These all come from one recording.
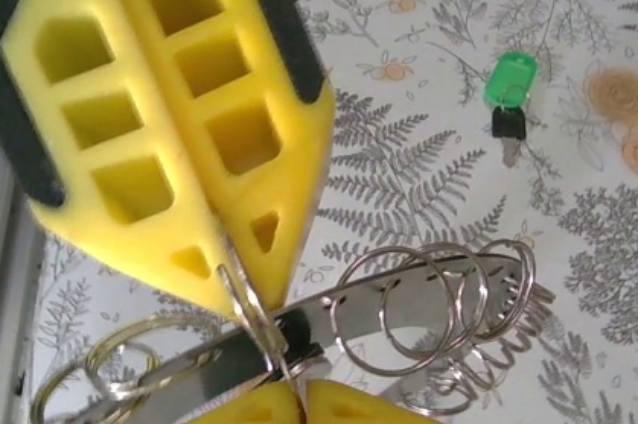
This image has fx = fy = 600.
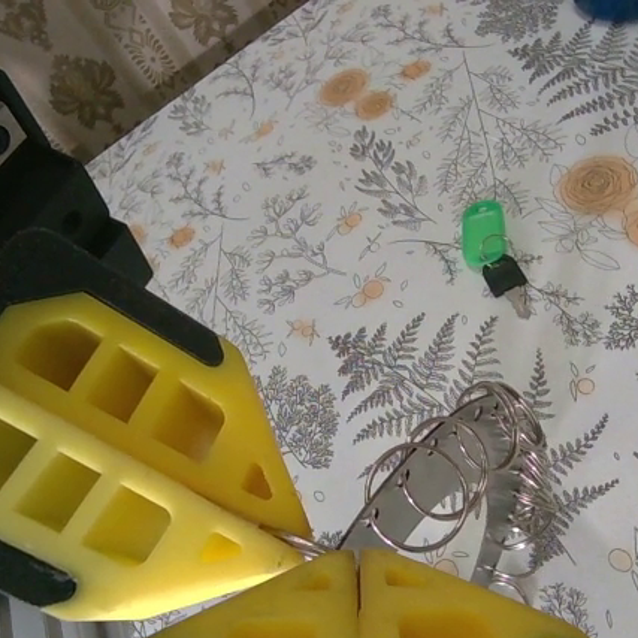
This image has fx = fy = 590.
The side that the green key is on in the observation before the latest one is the right.
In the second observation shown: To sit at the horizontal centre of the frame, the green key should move left.
